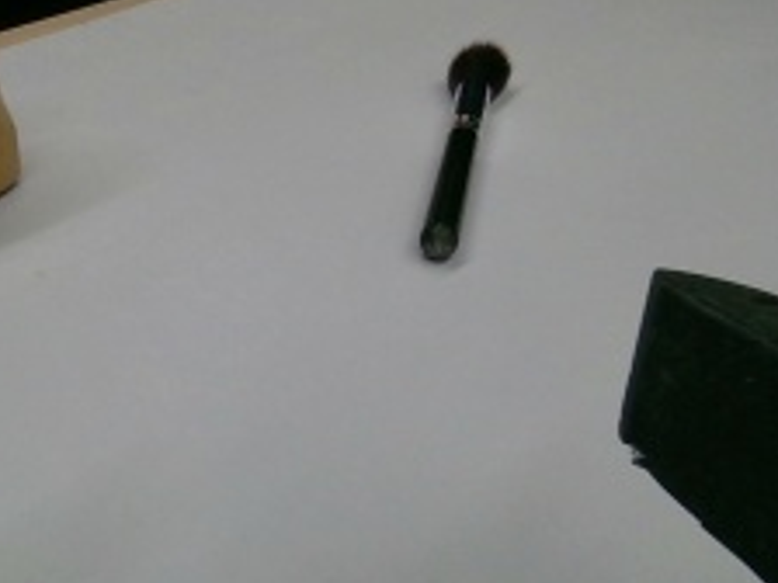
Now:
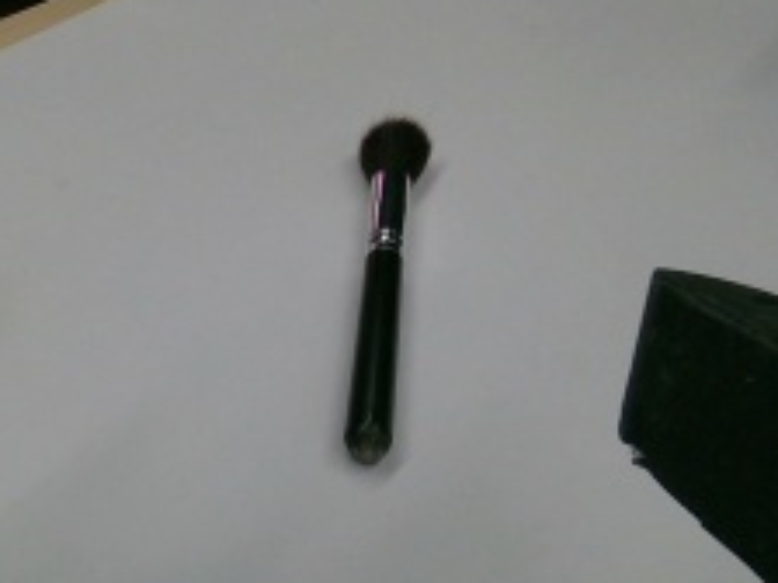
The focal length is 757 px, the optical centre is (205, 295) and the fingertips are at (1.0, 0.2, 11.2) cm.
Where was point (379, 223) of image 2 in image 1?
[460, 113]
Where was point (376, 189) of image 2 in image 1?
[458, 92]
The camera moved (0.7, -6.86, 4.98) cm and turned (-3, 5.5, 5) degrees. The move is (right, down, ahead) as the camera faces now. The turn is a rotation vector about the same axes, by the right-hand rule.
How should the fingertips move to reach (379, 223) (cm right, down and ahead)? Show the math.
Same point in image 1: (460, 113)
Lens distortion: small
Corrected for the turn = (460, 113) rotated by (3, -5.5, -5) degrees = (366, 58)
Shift in y = 58 - 223 = -165 px
Pixels from centre = 58 - 295 = -237 px
Depth = (focal length * move down - pixels from centre * move ahead) / shift = (757 * (-6.86) - (-237) * 4.98) / (-165) = (-5193.02 - (-1180.26)) / (-165) = -4012.76 / (-165) = 24.3 cm
Right of the camera = (x - centre x) * depth / focal length = (379 - 205) * 24.3 / 757 = 5.6 cm
Down from the camera = (y - centre y) * depth / focal length = (223 - 295) * 24.3 / 757 = -2.3 cm
Offset = (right, down, depth) - fingertips = (5.6, -2.3, 24.3) - (1.0, 0.2, 11.2) = (4.6, -2.5, 13.1) cm
Between the fingers? no
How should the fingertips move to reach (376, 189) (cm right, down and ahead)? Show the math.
Same point in image 1: (458, 92)
Lens distortion: small
Corrected for the turn = (458, 92) rotated by (3, -5.5, -5) degrees = (363, 37)
Shift in y = 37 - 189 = -152 px
Pixels from centre = 37 - 295 = -258 px
Depth = (focal length * move down - pixels from centre * move ahead) / shift = (757 * (-6.86) - (-258) * 4.98) / (-152) = (-5193.02 - (-1284.84)) / (-152) = -3908.18 / (-152) = 25.7 cm
Right of the camera = (x - centre x) * depth / focal length = (376 - 205) * 25.7 / 757 = 5.8 cm
Down from the camera = (y - centre y) * depth / focal length = (189 - 295) * 25.7 / 757 = -3.6 cm
Offset = (right, down, depth) - fingertips = (5.8, -3.6, 25.7) - (1.0, 0.2, 11.2) = (4.8, -3.8, 14.5) cm
Between the fingers? no
